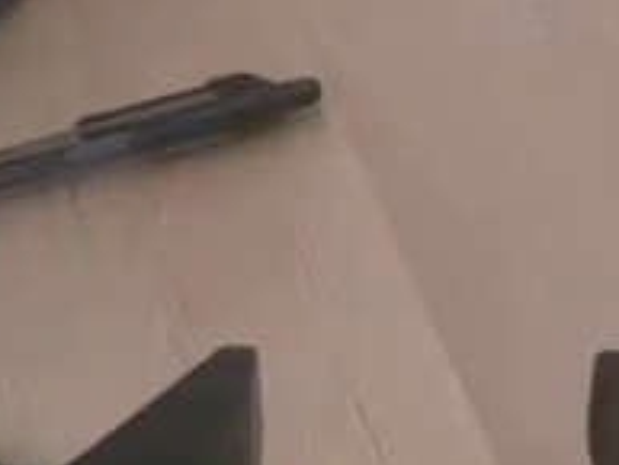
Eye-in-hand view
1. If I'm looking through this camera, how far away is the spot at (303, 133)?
Close to 214 millimeters.
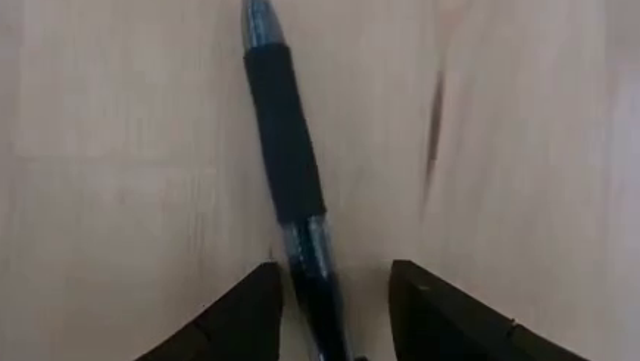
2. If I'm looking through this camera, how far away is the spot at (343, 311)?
Close to 108 millimeters.
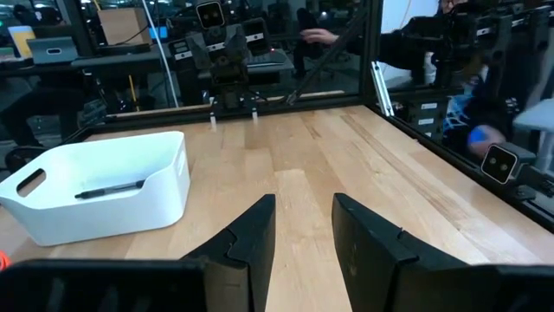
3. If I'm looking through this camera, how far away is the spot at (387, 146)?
Close to 525 millimeters.
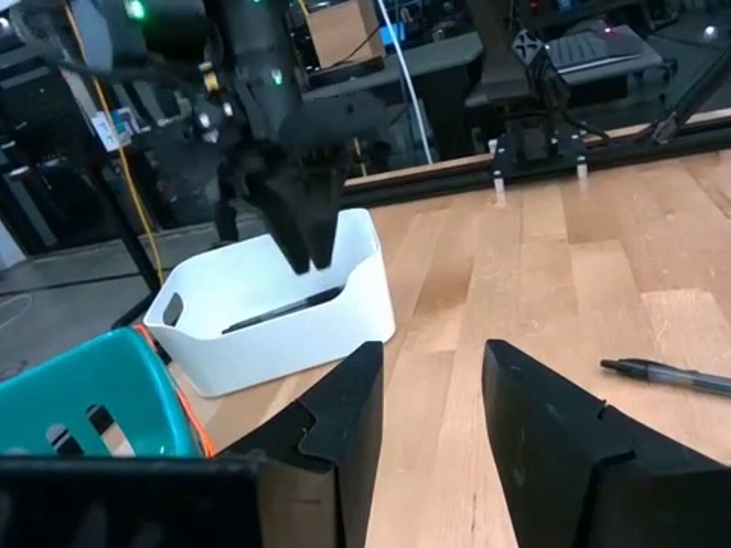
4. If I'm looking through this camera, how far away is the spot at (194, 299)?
Close to 485 millimeters.
